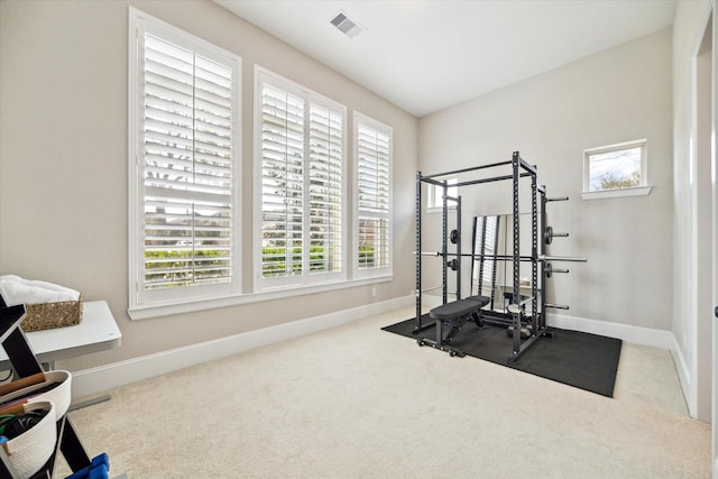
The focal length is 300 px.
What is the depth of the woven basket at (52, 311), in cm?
156.4
